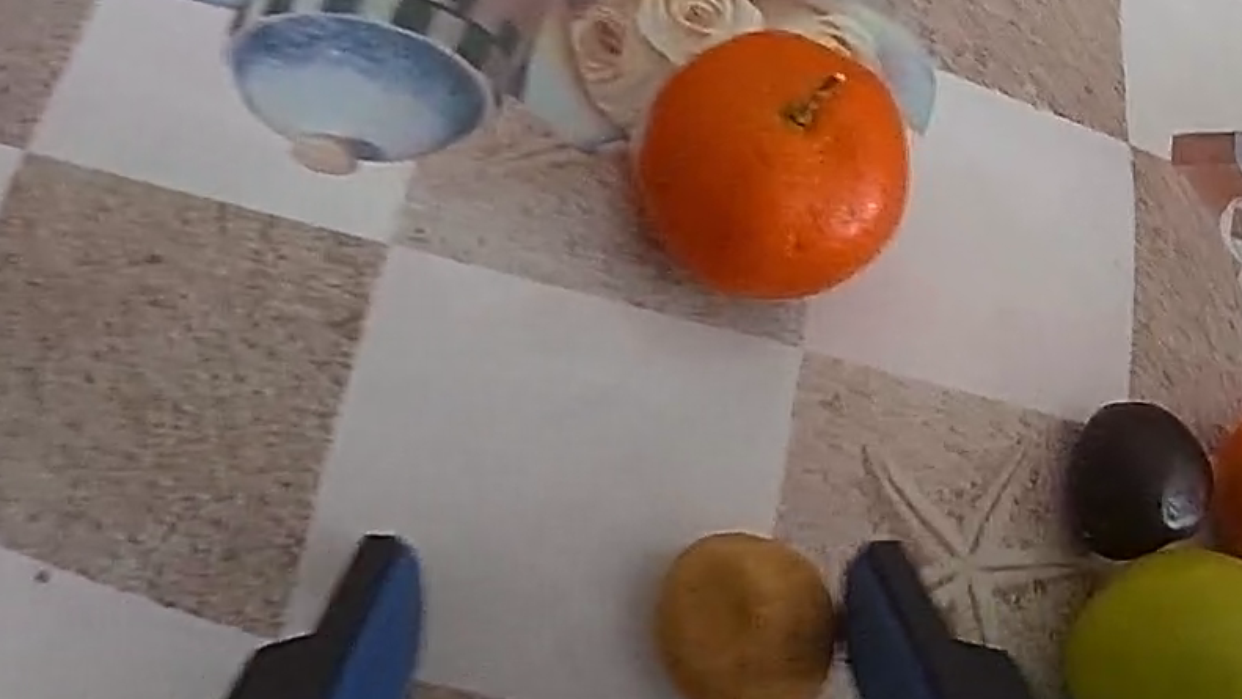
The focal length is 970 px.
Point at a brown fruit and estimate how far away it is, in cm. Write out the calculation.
Position in the image: (741, 603)
Opposite edges: (655, 629), (834, 629)
Apparent size = 834 − 655 = 179 px
True size ≈ 2.3 cm
Depth = focal length × true size / apparent size = 970 × 2.3 / 179 = 12.5 cm
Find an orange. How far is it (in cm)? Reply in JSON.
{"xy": [776, 156], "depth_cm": 12.6}
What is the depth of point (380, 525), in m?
0.13
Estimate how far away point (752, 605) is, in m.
0.12
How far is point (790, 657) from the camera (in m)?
0.12
